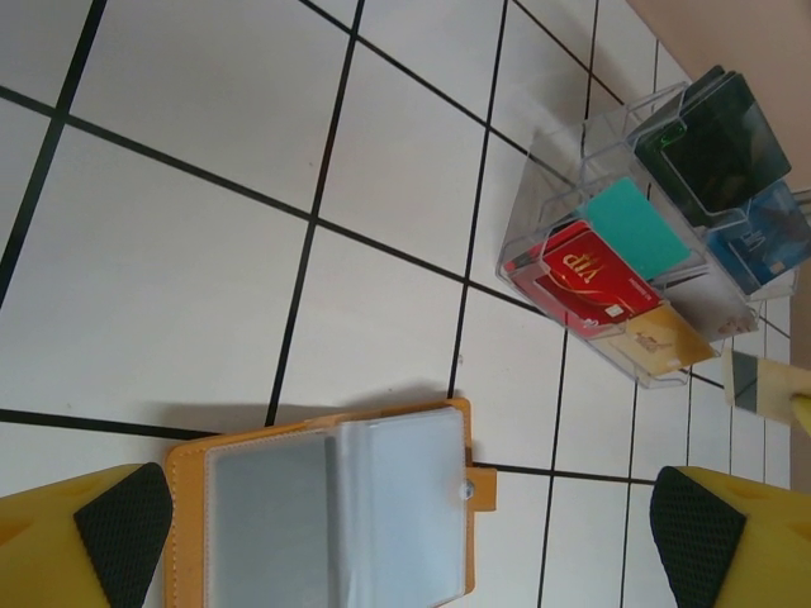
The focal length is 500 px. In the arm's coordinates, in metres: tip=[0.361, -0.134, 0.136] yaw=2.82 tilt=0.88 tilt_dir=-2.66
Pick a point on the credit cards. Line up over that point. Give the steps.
Credit cards: pixel (640, 228)
Spot straight below the gripper: (196, 427)
Error right in the image ≈ 0.221 m
Error up in the image ≈ 0.103 m
Image right, in the arm's axes = (cos(yaw), sin(yaw)) = (cos(2.82), sin(2.82)) = (-0.949, 0.316)
Image up, in the arm's axes = (-sin(yaw), cos(yaw)) = (-0.316, -0.949)
Move = error right × image right + error up × image up = 0.221 × (-0.949, 0.316) + 0.103 × (-0.316, -0.949) = (-0.242, -0.028) m
Target = tip + move = (0.361, -0.134) + (-0.242, -0.028) = (0.119, -0.162) m
Distance to move = √((-0.242)² + (-0.028)²) = 0.244 m
Lined up before the move (within 0.02 m)? 0.244 ≥ 0.02, so no
